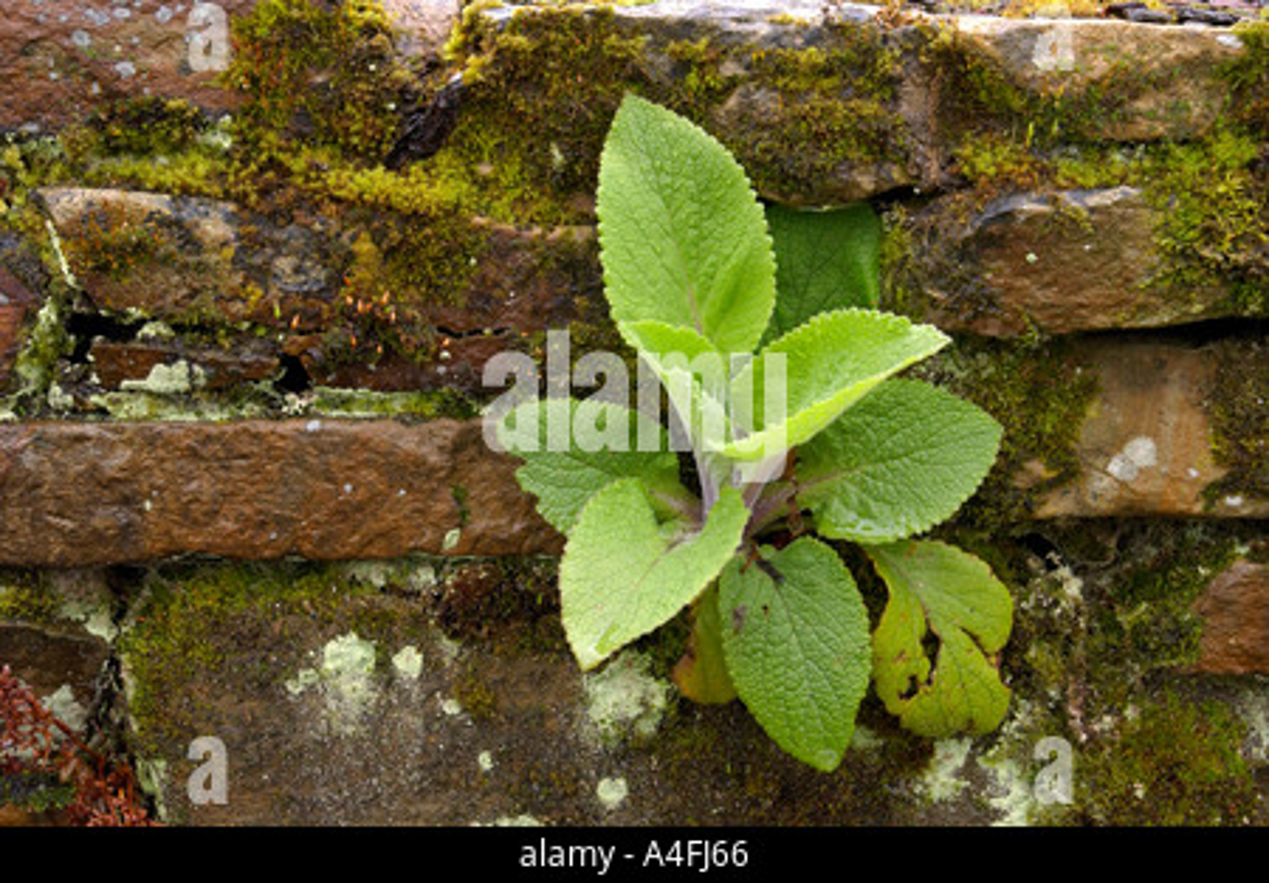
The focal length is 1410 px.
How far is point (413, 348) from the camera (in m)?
0.555
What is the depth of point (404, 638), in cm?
58.0
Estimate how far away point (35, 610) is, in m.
0.574
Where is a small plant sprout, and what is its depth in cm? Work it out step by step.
Pixel: (762, 458)
Edge pixels: (621, 108), (926, 734)
Apparent size = √((926 - 621)² + (734 - 108)²) = 696 px
Actual size ≈ 26.2 cm
Distance = focal length · actual size / apparent size = 1410 · 26.2 / 696 = 53.1 cm
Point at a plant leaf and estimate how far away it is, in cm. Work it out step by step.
Pixel: (681, 229)
Edge pixels: (624, 100), (737, 351)
Apparent size = √((737 - 624)² + (351 - 100)²) = 275 px
Actual size ≈ 10.2 cm
Distance = focal length · actual size / apparent size = 1410 · 10.2 / 275 = 52.3 cm
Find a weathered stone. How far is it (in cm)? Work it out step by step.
Pixel: (463, 726)
Edge pixels: (125, 675), (988, 811)
Apparent size = √((988 - 125)² + (811 - 675)²) = 874 px
Actual size ≈ 36.1 cm
Distance = focal length · actual size / apparent size = 1410 · 36.1 / 874 = 58.2 cm
